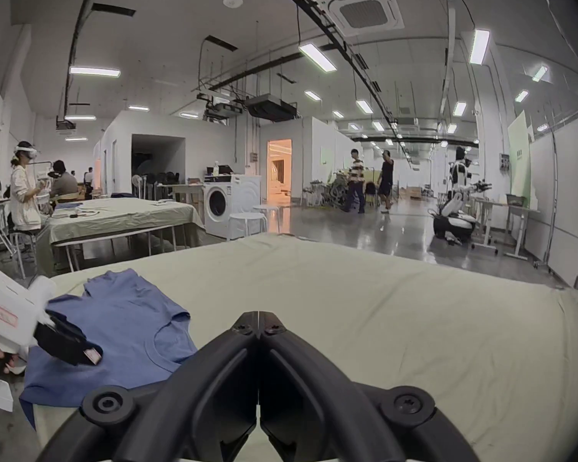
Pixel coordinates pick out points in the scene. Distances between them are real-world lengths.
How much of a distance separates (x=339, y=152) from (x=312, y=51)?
4592 mm

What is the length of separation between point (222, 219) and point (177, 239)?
3.241 ft

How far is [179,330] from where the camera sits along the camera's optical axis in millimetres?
362

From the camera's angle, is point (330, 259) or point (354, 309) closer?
point (354, 309)

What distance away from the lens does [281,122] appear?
7.28m

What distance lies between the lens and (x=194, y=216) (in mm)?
1711

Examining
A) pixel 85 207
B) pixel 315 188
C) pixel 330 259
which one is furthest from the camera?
pixel 315 188

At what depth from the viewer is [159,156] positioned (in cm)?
632.3

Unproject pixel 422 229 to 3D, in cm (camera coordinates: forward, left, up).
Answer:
(403.3, -277.1, 1.9)

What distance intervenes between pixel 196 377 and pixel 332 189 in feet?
22.57

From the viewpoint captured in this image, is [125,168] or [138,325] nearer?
[138,325]

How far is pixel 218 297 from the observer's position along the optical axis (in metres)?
0.51

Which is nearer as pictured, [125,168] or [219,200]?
[219,200]

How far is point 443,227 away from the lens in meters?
3.17

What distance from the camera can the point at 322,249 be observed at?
973 mm

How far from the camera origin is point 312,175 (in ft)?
22.94

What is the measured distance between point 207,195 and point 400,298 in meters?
2.78

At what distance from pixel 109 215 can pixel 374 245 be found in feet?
9.94

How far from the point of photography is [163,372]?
25.3 centimetres

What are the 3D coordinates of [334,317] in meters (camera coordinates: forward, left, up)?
(0.459, -0.105, -0.190)

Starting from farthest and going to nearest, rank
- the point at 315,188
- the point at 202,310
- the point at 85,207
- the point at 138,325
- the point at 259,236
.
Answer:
the point at 315,188, the point at 85,207, the point at 259,236, the point at 202,310, the point at 138,325

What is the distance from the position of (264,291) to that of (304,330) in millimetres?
188

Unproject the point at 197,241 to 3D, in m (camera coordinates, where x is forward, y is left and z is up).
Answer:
(1.779, 0.794, -0.092)
